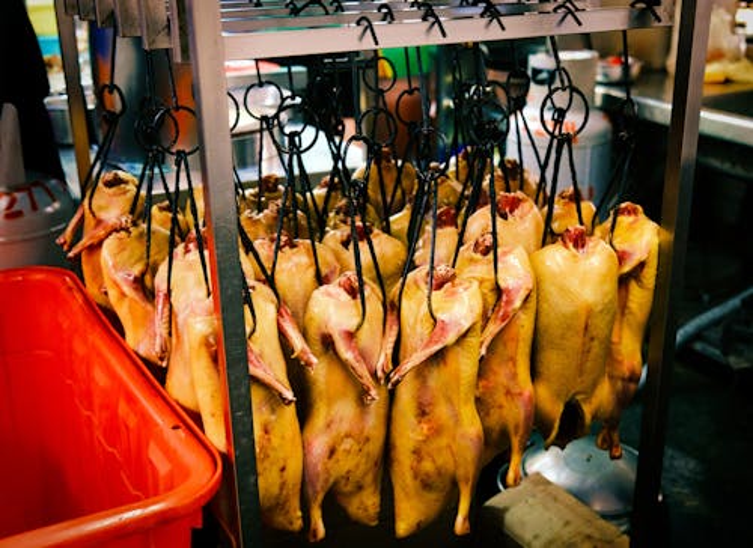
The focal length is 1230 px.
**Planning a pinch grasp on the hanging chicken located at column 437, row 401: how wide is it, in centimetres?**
Somewhere near 11.6 centimetres.

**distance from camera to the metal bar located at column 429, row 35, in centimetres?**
164.0 centimetres or so.

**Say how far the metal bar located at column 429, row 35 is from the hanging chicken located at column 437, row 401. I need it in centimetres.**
Best guess: 53.2 centimetres.

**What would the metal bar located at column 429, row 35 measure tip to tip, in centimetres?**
I'd guess 58.9 centimetres.

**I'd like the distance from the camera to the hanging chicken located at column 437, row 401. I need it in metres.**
1.810 metres, roughly.

